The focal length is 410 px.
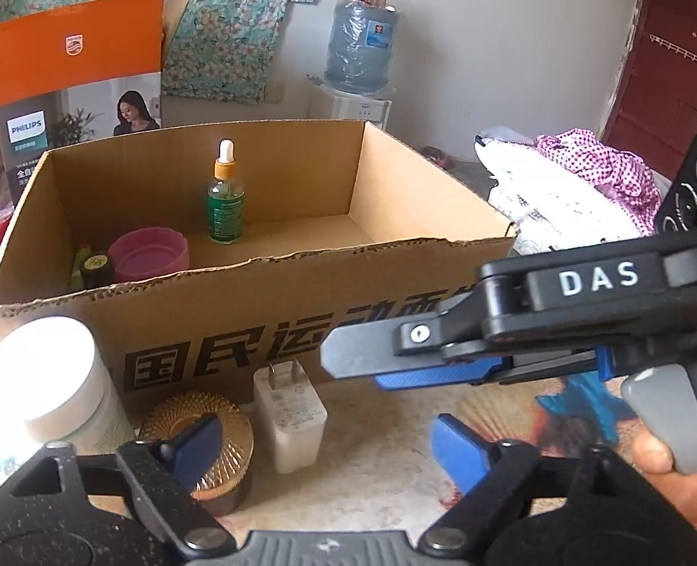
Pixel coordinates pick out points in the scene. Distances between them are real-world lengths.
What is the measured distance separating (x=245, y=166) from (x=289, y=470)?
28.6cm

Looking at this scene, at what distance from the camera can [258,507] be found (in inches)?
7.79

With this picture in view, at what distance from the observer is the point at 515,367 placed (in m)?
0.174

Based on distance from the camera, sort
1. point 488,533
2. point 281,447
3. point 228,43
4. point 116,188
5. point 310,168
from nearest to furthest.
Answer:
point 488,533
point 281,447
point 116,188
point 310,168
point 228,43

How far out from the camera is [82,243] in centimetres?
33.5

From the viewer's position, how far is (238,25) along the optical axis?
55.06 inches

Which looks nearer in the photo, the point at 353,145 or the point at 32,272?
the point at 32,272

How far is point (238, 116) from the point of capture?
164.9cm

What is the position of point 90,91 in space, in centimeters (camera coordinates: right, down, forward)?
(-62.5, -49.9, 78.0)

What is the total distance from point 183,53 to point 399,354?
1719 millimetres

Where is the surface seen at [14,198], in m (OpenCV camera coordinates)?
(-0.890, -0.259, 0.809)

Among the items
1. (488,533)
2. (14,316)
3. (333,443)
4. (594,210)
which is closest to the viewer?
(488,533)

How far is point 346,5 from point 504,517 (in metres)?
1.765

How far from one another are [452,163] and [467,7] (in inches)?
36.02

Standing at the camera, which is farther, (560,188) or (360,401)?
(560,188)

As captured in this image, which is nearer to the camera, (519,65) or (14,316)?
(14,316)

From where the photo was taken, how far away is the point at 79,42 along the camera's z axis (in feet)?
2.230

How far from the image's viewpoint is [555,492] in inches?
3.21

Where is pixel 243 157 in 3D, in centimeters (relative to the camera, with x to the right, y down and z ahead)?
(-10.0, -12.4, 37.4)

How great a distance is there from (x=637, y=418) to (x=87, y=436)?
1.367ft

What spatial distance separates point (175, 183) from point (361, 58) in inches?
55.68

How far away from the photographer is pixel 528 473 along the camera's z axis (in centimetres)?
7.8

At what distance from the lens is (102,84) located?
2.597 ft
